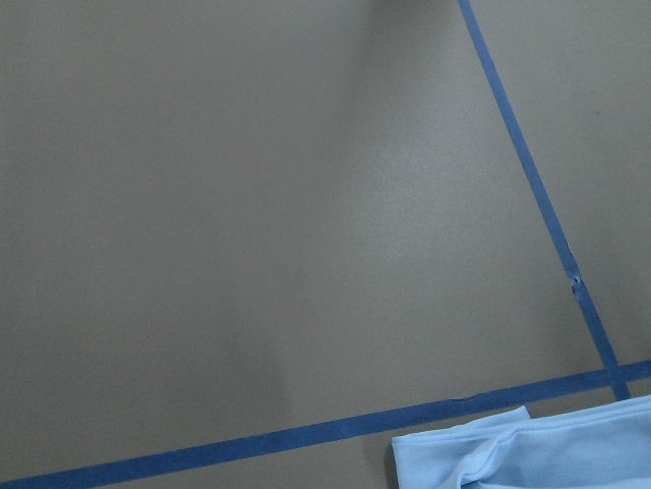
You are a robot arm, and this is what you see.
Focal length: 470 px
<question>whats closer to the camera the spot at pixel <327, 384> or the spot at pixel <482, 206></question>
<answer>the spot at pixel <327, 384></answer>
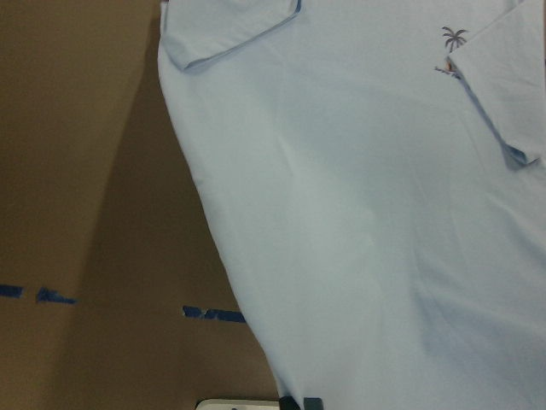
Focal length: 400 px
<question>whats closer to the camera the spot at pixel <165, 379> or the spot at pixel <408, 77></question>
<answer>the spot at pixel <165, 379></answer>
